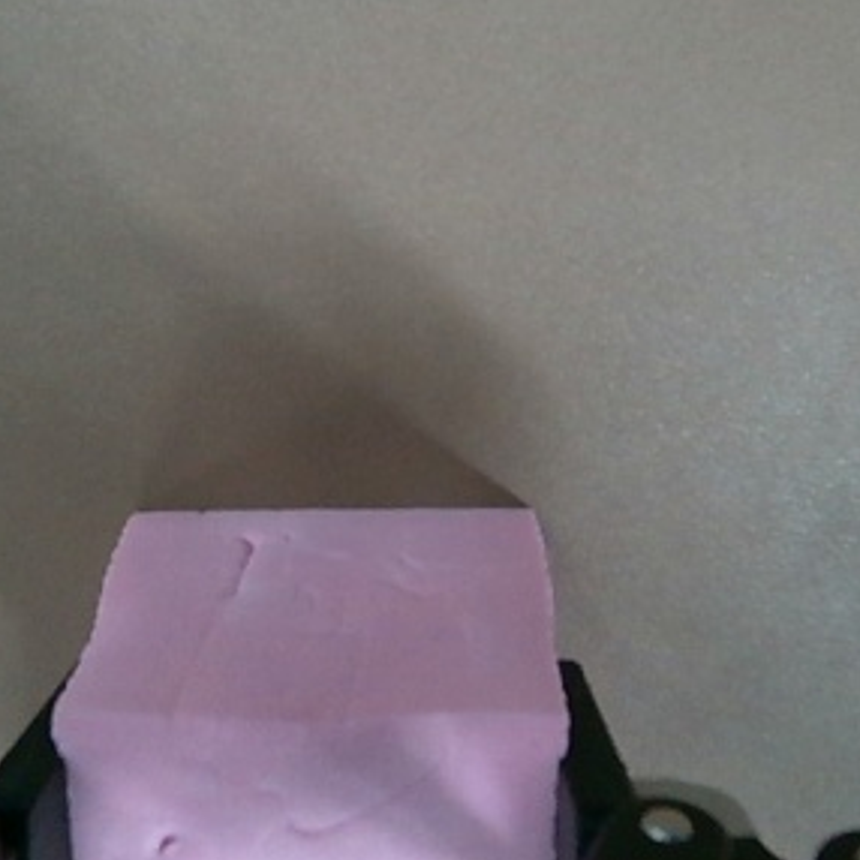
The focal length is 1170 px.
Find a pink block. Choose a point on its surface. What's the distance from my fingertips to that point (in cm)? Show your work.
Where the fingertips would meet: at (327, 757), depth ≈ 16.4 cm
Pink block: at (314, 702), depth ≈ 12.9 cm
Ahead = object depth − fingertip depth = 12.9 − 16.4 = -3.5 cm
Right of the fingertips ≈ 0.1 cm
Down from the fingertips ≈ -2.0 cm
Distance = √(ahead² + right² + down²) = √((-3.5)² + 0.1² + (-2.0)²) = 4.0 cm
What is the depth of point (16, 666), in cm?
18.7
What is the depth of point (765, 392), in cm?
17.9
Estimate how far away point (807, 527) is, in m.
0.183
